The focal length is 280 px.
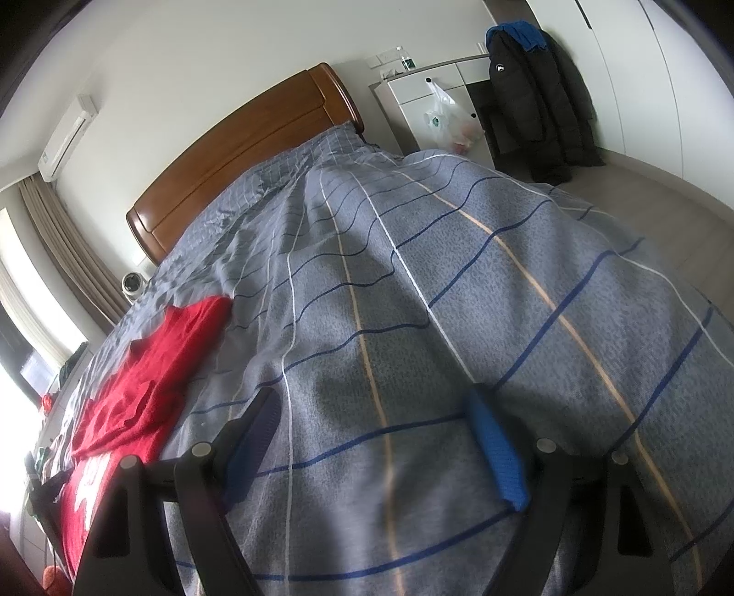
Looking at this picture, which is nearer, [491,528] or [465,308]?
[491,528]

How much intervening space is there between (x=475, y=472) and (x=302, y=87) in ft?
6.209

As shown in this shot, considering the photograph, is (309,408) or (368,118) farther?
(368,118)

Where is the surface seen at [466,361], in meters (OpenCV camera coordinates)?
(0.042, 0.021, 0.118)

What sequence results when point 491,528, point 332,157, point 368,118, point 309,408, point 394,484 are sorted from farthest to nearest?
point 368,118 → point 332,157 → point 309,408 → point 394,484 → point 491,528

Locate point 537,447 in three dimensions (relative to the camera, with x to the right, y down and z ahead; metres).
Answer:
(0.049, 0.039, 0.066)

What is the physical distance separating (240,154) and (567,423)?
1890 millimetres

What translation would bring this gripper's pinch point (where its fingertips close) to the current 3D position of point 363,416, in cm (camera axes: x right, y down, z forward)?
(-0.4, 0.4, -2.3)

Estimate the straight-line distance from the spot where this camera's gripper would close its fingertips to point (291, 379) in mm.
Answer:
45

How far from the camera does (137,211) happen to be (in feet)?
4.820

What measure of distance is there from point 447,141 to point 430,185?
4.235 ft

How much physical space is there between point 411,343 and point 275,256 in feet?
0.708

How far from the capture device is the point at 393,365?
0.121 m

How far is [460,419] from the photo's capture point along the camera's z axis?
98 millimetres

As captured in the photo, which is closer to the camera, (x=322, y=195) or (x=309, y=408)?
(x=309, y=408)

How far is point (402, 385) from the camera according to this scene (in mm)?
113

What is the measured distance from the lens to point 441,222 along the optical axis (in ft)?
0.559

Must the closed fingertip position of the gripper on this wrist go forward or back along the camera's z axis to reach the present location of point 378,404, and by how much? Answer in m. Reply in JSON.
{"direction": "back", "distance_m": 0.021}

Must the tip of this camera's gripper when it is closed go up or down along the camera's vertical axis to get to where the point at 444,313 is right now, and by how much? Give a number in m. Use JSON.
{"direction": "up", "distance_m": 0.037}

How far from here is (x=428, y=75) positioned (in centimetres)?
102.6

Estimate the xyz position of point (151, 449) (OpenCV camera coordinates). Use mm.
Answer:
(-166, 102, 147)

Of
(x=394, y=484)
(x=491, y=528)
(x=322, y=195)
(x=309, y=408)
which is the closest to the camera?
(x=491, y=528)

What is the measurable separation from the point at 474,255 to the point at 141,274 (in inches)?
105.14

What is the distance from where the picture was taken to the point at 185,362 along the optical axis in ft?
0.701

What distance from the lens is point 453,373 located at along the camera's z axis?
0.116 meters

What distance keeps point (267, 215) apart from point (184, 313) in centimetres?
38.4

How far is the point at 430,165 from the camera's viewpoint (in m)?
0.276
